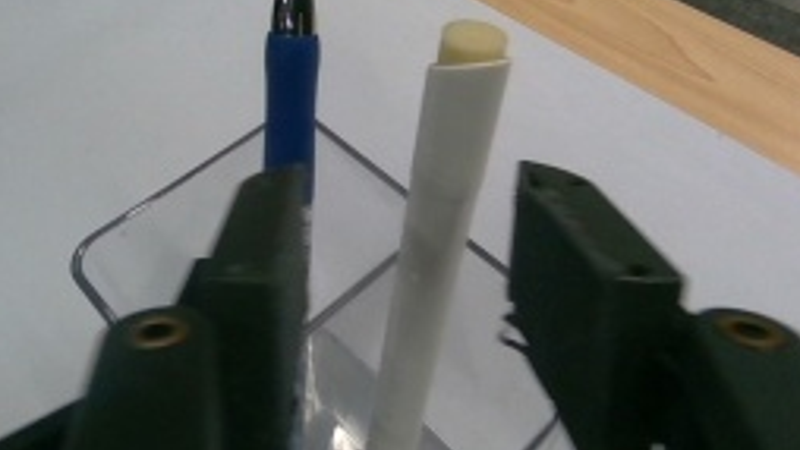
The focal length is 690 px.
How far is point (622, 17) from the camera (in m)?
0.366
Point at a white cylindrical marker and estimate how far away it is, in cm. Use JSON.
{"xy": [467, 77], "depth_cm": 10.1}
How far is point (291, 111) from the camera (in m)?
0.145
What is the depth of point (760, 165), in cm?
27.3
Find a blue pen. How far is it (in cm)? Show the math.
Pixel: (291, 39)
Endpoints: (266, 78), (316, 78)
Size in the image = 316 - 266 = 50 px
Real size ~ 1.1 cm
Distance from the camera = focal length * real size / size in the image = 690 * 1.1 / 50 = 15.2 cm
